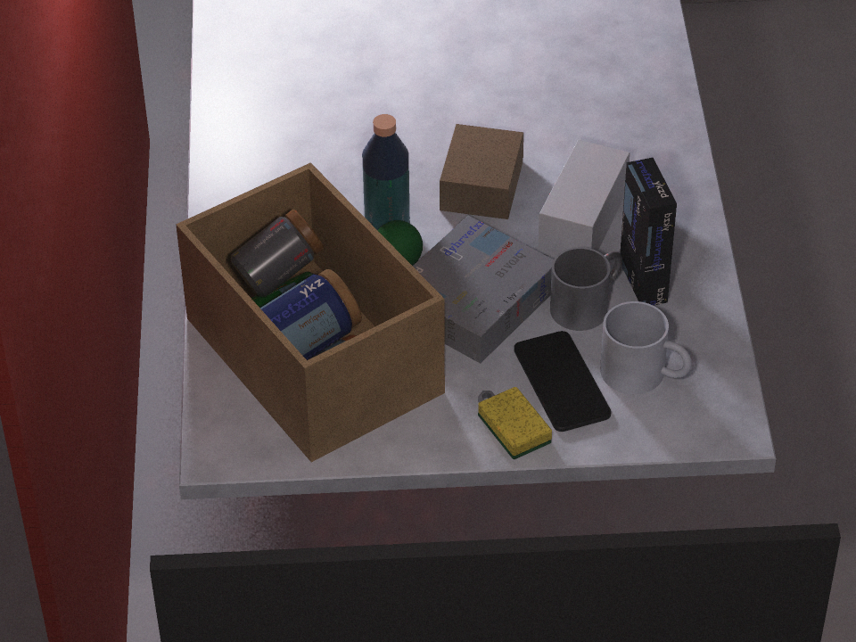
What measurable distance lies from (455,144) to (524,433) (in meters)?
0.51

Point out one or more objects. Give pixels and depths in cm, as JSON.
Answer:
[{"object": "jar", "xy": [276, 253], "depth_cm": 287.5}]

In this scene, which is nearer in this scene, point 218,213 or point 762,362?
point 218,213

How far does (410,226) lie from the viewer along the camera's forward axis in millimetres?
3026

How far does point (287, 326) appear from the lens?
2.79 metres

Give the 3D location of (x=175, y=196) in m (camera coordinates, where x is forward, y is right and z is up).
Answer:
(4.505, -0.495, 0.244)

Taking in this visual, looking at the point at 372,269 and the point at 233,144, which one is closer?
the point at 372,269

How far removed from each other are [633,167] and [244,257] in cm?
50.7

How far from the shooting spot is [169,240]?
441.9cm

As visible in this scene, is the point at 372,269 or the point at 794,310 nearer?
the point at 372,269

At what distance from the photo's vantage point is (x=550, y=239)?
10.008 feet

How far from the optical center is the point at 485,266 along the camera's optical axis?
2.99 metres

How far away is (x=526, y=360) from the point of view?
2929 millimetres

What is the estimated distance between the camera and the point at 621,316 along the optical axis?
2904 mm

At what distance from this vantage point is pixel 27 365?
109.30 inches

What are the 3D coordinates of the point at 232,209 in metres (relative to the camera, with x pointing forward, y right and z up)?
(2.906, -0.247, 0.141)

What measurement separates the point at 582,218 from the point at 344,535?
108.1 centimetres

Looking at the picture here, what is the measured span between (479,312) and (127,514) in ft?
3.74
